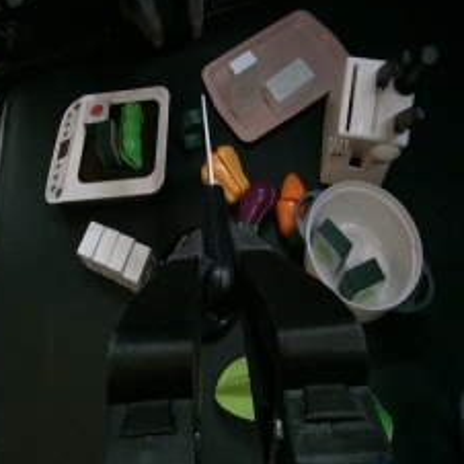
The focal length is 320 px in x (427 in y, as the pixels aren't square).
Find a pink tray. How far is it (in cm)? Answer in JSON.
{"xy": [298, 33], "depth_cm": 57.5}
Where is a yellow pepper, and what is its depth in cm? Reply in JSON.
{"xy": [228, 173], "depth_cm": 42.8}
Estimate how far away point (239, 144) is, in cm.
49.4
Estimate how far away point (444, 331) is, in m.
0.357
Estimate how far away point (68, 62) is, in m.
0.619
